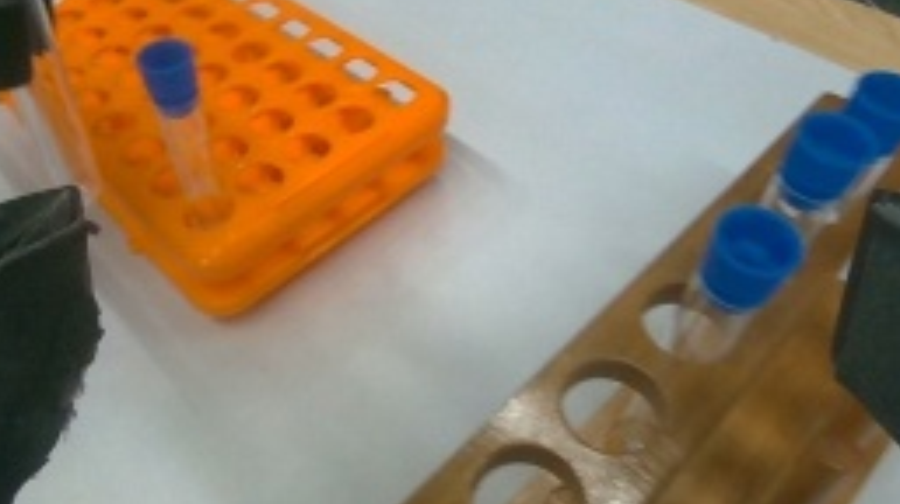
**Question:** Starting above the blue-capped test tube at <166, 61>, does the gripper need to move left in the image to reach the blue cap at <754, 257>?
Options: yes | no
**Answer:** no

**Question:** After a 180-degree roll of the camera about its lens axis, is the blue-capped test tube pictured to the left or right of the blue cap at <754, 257>?
Options: right | left
**Answer:** right

**Question:** Looking from the bottom of the picture upward, is the blue cap at <754, 257> seen earlier than the blue-capped test tube?
Options: no | yes
**Answer:** yes

**Question:** A time-of-flight sensor at the camera times light round trips. Which gives the longer round trip: the blue-capped test tube or the blue cap at <754, 257>?
Options: the blue cap | the blue-capped test tube
**Answer:** the blue-capped test tube

**Question:** Would it be accurate to say the blue-capped test tube is farther from the camera than the blue cap at <754, 257>?
Options: yes | no
**Answer:** yes

